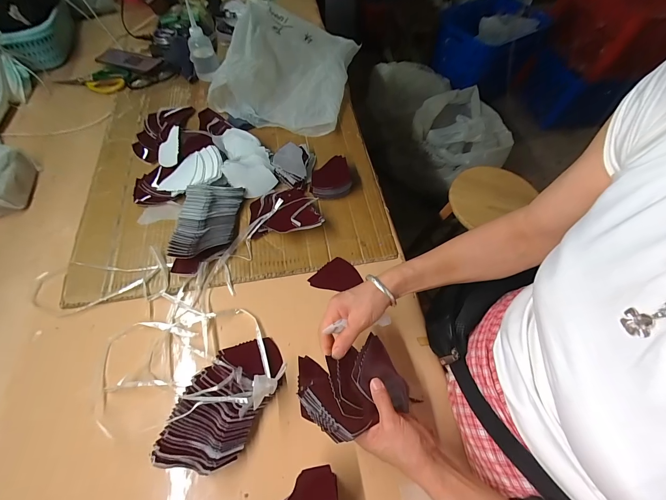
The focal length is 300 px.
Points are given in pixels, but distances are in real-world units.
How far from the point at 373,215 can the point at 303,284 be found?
211 mm

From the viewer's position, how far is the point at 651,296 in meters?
0.181

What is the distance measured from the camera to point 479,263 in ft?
1.328

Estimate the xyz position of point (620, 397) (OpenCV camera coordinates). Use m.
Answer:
(0.183, 0.094, 0.189)

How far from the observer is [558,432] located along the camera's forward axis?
0.267 meters

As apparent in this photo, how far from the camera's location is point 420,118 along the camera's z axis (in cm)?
163.2

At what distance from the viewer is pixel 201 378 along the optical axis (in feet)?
1.448

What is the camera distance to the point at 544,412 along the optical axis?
0.923 ft

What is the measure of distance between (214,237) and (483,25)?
2.269 meters

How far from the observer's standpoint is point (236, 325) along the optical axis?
1.665 feet

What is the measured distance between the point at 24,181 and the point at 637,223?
92.9 cm

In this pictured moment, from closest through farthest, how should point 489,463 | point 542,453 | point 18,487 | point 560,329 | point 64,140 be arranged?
point 560,329, point 542,453, point 489,463, point 18,487, point 64,140

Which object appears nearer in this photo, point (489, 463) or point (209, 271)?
point (489, 463)

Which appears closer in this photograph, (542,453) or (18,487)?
(542,453)

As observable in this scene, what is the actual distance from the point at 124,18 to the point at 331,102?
777 millimetres

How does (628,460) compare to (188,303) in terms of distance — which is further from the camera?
(188,303)

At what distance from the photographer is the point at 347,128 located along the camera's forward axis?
751mm

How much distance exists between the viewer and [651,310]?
0.592 feet

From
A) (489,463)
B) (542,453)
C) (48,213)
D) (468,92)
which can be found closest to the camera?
(542,453)

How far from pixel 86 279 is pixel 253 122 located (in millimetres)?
485

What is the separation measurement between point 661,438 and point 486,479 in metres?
0.254

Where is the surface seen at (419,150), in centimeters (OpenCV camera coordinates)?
(44.9, -51.5, 154.7)

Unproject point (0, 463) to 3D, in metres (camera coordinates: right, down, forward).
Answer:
(-0.448, 0.287, 0.401)
